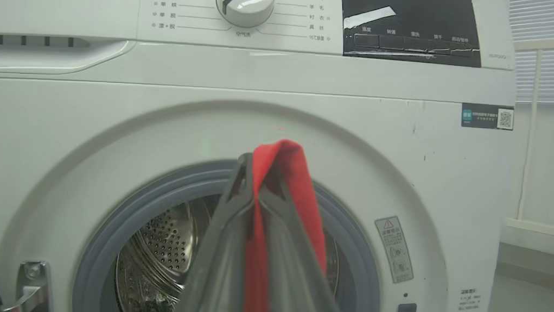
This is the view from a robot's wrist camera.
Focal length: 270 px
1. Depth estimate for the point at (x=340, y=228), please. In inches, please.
11.8 inches or so.
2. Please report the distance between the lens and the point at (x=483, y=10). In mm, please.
297 millimetres, roughly.
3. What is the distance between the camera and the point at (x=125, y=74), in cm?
It's about 23.4 centimetres away.
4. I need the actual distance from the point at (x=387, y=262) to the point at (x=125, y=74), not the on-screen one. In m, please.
Roughly 0.342 metres.
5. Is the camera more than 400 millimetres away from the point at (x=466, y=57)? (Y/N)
N
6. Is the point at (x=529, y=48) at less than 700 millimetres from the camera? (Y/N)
N
